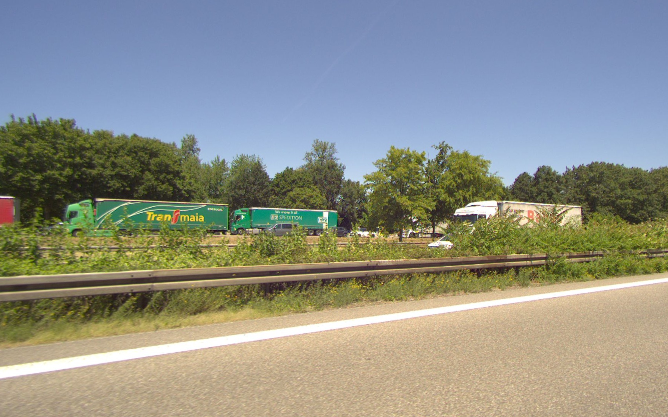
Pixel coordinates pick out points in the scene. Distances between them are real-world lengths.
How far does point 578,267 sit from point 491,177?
31.6 m

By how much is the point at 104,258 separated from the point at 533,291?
27.3 ft

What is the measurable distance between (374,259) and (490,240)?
12.3ft

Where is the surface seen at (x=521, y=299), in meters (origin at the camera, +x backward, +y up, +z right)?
(-6.93, -1.66, 3.55)

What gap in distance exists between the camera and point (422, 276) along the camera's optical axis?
7784 millimetres

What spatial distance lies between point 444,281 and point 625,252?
860cm

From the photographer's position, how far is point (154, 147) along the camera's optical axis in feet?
177

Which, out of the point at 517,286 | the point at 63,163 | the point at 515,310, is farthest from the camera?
the point at 63,163

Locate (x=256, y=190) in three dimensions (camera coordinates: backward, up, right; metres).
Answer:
(-74.98, 3.35, -15.41)

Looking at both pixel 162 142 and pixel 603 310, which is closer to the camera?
pixel 603 310

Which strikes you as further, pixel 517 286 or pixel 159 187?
pixel 159 187

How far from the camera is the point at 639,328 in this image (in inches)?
205

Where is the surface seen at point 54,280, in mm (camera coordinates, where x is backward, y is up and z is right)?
(-4997, -913, -3657)

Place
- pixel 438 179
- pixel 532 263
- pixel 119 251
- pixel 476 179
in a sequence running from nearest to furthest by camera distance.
1. pixel 119 251
2. pixel 532 263
3. pixel 476 179
4. pixel 438 179

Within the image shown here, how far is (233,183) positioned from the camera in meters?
74.7

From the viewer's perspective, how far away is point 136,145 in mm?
51959

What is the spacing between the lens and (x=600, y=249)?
1140 cm

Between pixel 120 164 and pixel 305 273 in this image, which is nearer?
pixel 305 273

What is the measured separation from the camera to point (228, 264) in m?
6.61

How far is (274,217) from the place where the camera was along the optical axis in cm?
5722

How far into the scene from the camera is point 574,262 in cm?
1032

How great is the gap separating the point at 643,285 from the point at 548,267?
2.08 metres

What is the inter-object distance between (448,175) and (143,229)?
37624 mm
